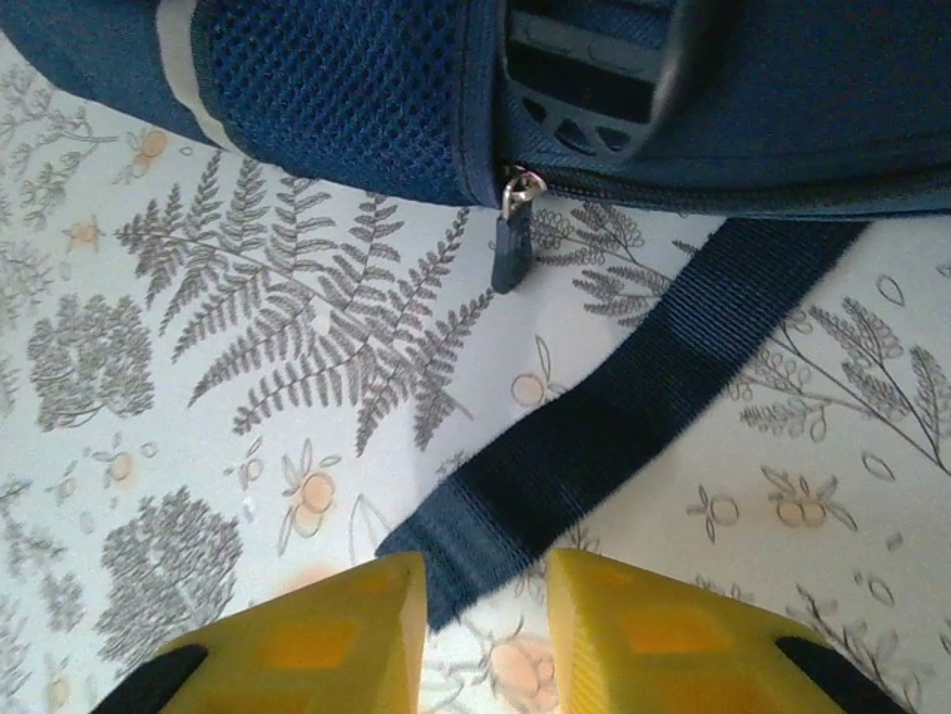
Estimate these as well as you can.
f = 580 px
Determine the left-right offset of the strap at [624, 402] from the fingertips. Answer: right 0.033 m
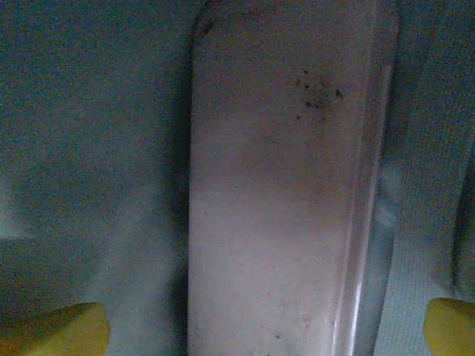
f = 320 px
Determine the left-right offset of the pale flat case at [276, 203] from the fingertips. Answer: right 0.003 m
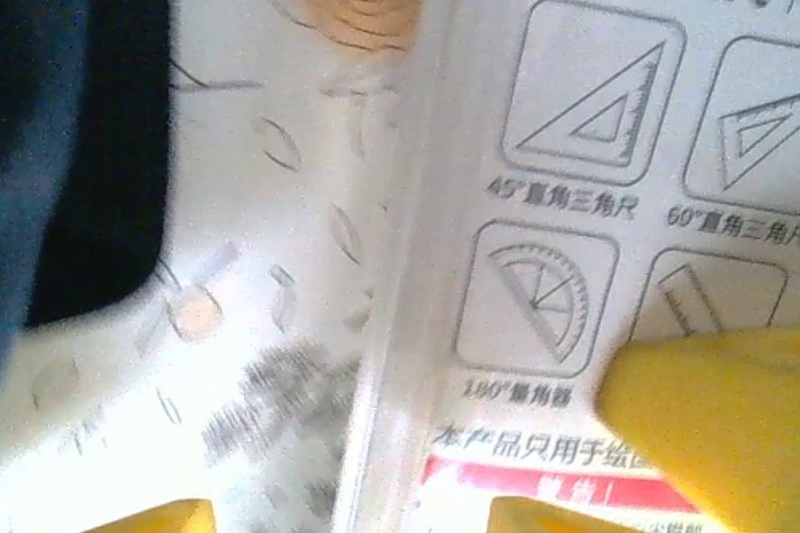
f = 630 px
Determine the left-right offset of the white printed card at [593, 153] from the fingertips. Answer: right 0.037 m
